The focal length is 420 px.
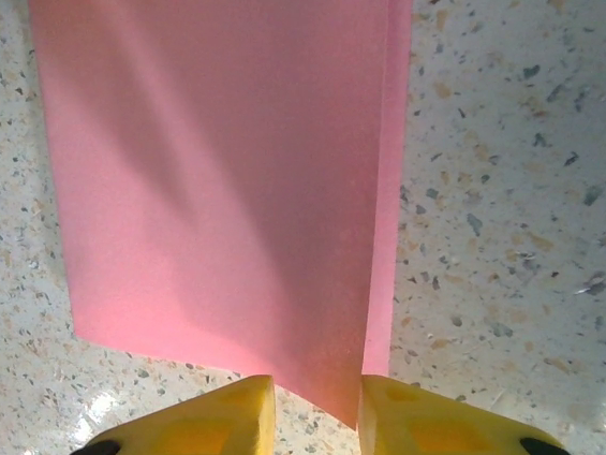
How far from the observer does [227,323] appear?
0.367 ft

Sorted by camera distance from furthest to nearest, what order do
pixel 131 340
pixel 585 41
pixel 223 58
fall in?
1. pixel 131 340
2. pixel 223 58
3. pixel 585 41

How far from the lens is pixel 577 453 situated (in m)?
0.082

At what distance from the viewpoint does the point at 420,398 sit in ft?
0.248

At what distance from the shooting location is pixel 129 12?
10.1 cm

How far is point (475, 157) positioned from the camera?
77 millimetres

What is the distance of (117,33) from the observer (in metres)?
0.103

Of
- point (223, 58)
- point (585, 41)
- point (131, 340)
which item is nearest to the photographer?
point (585, 41)

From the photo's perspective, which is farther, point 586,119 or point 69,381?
point 69,381

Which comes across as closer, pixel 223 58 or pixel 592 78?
pixel 592 78

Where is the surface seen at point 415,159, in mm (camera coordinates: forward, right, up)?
(82, 22, 13)

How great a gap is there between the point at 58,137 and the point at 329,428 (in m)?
0.110

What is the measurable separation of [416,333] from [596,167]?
0.152 ft

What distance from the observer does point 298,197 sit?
0.094 metres

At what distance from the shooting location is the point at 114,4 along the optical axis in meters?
0.102

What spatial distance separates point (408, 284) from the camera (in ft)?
0.291

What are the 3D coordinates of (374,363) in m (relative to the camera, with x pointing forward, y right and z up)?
(0.096, 0.017, -0.032)

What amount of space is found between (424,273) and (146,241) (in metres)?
0.075

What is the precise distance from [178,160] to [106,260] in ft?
0.142

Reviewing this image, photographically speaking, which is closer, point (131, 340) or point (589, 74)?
point (589, 74)

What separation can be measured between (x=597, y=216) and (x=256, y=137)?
6.8cm

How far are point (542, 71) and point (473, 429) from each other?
0.060m

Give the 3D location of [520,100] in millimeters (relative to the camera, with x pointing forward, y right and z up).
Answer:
(72, 38, 22)
